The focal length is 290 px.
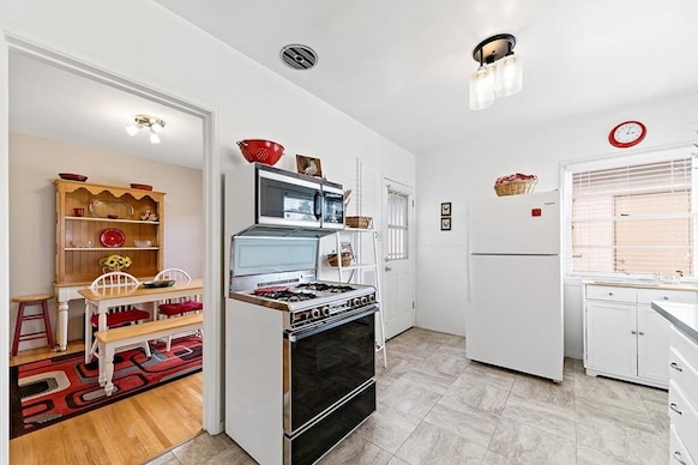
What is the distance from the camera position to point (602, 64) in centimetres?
223

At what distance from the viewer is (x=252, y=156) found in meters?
1.92

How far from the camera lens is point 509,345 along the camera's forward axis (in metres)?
2.77

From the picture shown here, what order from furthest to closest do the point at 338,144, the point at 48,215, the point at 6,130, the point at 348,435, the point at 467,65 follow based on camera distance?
the point at 48,215
the point at 338,144
the point at 467,65
the point at 348,435
the point at 6,130

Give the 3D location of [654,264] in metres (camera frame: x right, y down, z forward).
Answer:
(3.02, 0.32, 2.85)

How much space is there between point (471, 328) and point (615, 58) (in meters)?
2.53

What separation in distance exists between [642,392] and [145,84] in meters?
4.26

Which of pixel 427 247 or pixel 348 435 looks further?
pixel 427 247

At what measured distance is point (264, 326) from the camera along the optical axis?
61.3 inches

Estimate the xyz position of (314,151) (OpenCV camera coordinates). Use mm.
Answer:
(-322, -750, 2700)

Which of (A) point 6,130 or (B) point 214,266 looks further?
(B) point 214,266

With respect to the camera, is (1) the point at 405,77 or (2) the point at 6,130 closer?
(2) the point at 6,130

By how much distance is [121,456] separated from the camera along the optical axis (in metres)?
1.65

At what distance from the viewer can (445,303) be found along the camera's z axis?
3986mm

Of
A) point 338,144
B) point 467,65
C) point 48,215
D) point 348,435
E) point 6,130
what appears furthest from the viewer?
point 48,215

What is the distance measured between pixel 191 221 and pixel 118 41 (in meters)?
3.89

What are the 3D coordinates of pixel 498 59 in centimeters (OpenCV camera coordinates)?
(105, -121, 206)

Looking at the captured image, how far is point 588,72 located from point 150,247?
218 inches

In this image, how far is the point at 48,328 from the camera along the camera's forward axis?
3.30m

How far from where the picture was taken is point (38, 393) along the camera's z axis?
7.64 feet

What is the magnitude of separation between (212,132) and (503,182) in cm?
266

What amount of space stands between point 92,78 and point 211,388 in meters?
1.92

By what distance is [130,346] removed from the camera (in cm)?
293
